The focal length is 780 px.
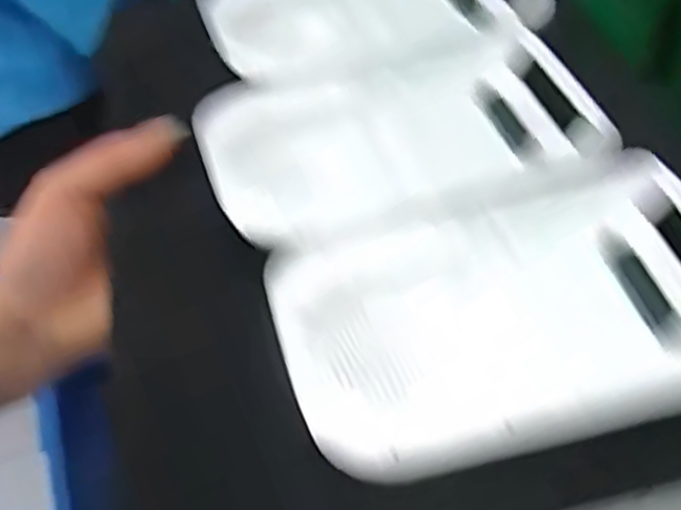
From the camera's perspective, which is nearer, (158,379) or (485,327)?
(485,327)

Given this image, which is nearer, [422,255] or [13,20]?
[422,255]

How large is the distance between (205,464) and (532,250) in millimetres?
236

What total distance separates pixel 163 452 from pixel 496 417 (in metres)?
0.241

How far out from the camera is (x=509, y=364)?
0.838ft

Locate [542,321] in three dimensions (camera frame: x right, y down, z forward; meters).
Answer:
(0.070, 0.023, 0.266)

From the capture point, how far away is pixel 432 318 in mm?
268

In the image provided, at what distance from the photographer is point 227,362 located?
0.399 meters

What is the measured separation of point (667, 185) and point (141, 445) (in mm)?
293

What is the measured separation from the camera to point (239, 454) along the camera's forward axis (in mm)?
428

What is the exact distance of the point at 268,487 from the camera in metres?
0.434

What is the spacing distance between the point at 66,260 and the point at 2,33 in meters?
0.448

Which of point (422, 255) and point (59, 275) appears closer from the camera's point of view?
point (422, 255)

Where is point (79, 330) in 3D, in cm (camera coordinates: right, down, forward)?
(-11.6, 3.4, 34.7)

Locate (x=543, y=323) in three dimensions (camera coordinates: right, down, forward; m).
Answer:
(0.070, 0.024, 0.266)

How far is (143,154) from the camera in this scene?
341 mm

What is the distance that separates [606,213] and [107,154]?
210mm

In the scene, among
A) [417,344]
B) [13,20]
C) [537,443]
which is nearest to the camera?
[537,443]

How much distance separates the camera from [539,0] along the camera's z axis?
37.3 cm

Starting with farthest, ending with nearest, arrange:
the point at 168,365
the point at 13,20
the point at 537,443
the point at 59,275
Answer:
1. the point at 13,20
2. the point at 168,365
3. the point at 59,275
4. the point at 537,443

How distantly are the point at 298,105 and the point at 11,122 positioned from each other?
51.4 cm

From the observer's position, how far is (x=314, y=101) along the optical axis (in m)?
0.357

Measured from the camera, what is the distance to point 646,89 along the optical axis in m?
0.523
